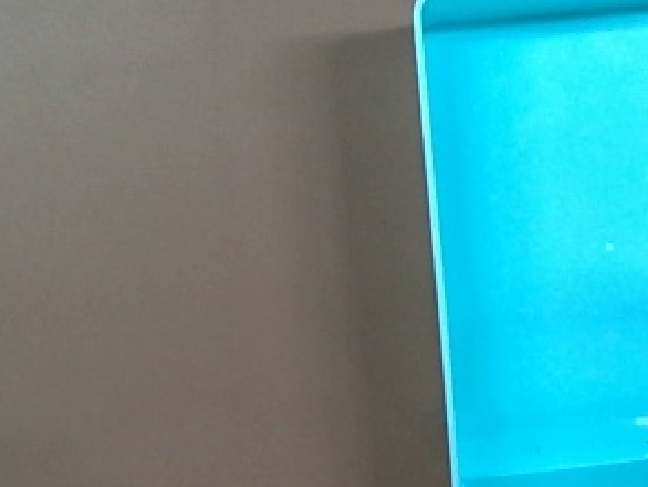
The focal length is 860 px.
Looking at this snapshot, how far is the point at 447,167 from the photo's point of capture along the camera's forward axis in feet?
1.770

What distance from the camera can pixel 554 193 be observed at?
1.773 ft

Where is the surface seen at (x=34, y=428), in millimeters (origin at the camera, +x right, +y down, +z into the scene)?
(-191, 123, 573)

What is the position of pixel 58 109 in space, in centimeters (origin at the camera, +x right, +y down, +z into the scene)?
(-16.0, -8.0, 54.1)

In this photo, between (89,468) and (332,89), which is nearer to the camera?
(332,89)

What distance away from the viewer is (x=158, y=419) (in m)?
0.570

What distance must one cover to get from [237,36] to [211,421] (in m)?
0.246

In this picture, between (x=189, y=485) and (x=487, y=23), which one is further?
(x=189, y=485)

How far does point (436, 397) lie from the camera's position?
0.563 m

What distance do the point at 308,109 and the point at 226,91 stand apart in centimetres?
5.1

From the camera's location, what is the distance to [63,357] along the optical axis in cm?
56.5

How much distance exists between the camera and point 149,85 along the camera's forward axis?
0.538 m

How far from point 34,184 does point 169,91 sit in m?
0.102

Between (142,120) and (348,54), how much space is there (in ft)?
0.433

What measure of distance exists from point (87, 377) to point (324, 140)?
0.715 ft

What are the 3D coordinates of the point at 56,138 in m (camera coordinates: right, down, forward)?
(-0.162, -0.063, 0.544)

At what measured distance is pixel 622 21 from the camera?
1.717 ft

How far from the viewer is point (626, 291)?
0.549 m

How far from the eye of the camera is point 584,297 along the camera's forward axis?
21.67 inches

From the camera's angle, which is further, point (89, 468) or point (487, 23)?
point (89, 468)

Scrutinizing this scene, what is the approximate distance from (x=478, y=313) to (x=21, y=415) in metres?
0.309
